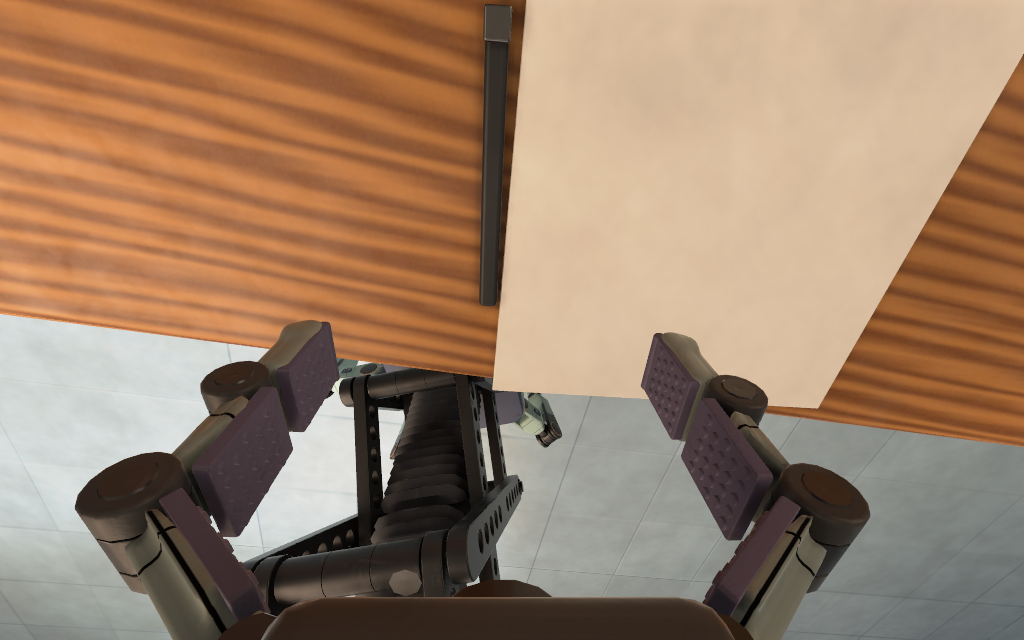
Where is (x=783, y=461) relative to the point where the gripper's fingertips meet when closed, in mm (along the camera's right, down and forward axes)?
(66, 20, -50)

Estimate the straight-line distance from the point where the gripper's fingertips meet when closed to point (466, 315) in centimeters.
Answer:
23.5

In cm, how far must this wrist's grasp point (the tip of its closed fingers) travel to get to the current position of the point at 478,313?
23.3

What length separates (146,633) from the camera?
6.794 ft

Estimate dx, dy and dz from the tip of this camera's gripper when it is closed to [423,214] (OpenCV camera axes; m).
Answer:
(-0.065, -0.097, 0.187)

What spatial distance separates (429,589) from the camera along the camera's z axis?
1.292ft

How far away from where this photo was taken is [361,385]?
27.91 inches

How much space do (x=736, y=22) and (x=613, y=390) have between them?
0.309 metres

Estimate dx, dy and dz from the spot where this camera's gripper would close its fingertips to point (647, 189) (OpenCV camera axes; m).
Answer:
(0.113, -0.114, 0.179)

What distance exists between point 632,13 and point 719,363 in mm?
307

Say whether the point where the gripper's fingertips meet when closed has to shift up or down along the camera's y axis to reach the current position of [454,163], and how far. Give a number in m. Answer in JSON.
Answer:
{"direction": "up", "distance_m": 0.131}

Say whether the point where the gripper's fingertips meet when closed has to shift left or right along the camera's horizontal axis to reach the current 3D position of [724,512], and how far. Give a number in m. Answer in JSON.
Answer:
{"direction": "right", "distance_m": 0.056}

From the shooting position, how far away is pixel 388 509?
652 millimetres

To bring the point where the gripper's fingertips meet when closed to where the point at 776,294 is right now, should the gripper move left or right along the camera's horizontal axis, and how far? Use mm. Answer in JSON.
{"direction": "right", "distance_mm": 246}

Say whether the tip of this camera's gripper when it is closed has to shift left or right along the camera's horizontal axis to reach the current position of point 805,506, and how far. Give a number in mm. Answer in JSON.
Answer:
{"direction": "right", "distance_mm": 63}

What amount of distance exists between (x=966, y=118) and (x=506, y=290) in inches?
14.52

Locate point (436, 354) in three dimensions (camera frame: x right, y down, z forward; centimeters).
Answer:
(-7.3, 3.3, 39.0)

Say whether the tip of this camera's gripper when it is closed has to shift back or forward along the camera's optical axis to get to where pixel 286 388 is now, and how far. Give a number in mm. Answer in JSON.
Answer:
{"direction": "back", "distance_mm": 31}

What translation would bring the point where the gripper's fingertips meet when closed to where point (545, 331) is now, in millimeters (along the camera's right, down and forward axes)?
(37, -1, 238)

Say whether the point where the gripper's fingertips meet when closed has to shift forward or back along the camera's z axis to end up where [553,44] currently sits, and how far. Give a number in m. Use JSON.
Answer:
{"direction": "forward", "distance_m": 0.132}
